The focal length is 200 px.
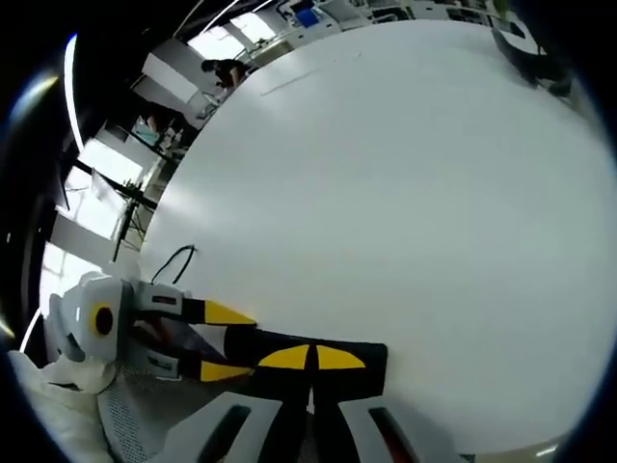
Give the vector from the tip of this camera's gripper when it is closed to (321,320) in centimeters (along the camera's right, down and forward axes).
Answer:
(-0.2, 0.2, 2.5)

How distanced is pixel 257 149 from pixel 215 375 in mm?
326

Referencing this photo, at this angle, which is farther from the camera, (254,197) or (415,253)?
(254,197)

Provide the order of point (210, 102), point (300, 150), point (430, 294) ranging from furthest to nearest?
point (210, 102) → point (300, 150) → point (430, 294)

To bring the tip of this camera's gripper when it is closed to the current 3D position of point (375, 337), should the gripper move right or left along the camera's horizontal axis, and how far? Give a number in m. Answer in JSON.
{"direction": "right", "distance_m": 0.034}

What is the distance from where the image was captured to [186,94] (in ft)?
7.042

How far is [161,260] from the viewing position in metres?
0.389

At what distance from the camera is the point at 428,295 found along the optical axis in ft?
0.389

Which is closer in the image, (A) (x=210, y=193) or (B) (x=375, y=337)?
(B) (x=375, y=337)

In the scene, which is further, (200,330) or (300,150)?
(300,150)

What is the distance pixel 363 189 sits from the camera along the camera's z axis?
0.175 metres

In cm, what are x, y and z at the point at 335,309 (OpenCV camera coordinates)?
(1.9, 4.7, 15.0)

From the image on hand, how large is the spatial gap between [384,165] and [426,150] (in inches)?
1.81

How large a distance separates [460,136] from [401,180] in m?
0.088

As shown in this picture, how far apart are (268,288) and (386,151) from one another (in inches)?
7.02

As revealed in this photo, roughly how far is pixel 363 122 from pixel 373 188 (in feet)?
0.344

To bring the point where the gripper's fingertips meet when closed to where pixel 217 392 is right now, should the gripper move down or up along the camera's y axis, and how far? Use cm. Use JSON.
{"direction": "down", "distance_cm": 9.7}

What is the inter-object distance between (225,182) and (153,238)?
15.35 inches

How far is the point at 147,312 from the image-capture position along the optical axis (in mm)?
108

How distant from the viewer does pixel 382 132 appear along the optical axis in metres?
0.188

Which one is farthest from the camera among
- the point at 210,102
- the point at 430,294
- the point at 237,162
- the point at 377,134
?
the point at 210,102

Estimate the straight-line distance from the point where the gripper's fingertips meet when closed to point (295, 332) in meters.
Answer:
0.042

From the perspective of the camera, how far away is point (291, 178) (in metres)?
0.233

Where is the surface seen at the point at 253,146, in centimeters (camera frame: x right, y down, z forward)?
(-10.4, -18.5, 32.8)

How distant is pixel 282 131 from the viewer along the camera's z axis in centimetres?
29.2

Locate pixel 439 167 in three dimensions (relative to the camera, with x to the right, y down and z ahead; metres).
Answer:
(0.113, -0.070, 0.142)

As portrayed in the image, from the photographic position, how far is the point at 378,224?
157mm
